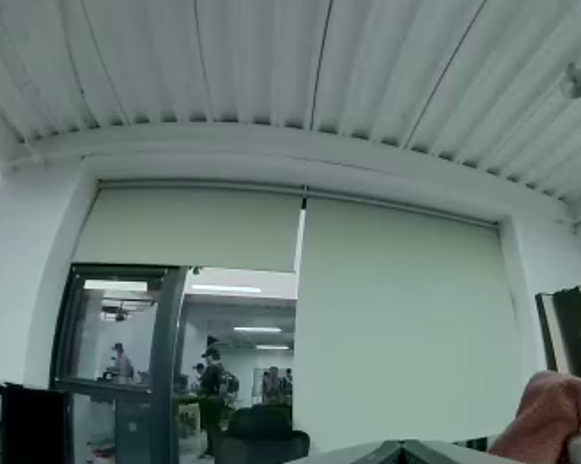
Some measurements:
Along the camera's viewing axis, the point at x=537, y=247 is 1.74 m out.
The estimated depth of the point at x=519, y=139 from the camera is 1.69 m.
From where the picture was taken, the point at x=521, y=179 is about 1.97 m away.
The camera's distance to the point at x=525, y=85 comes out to 1.37 m.
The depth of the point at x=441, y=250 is 1.94 m.
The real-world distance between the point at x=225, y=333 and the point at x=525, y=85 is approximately 2.65 m.
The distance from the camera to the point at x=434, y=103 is 1.74 m.
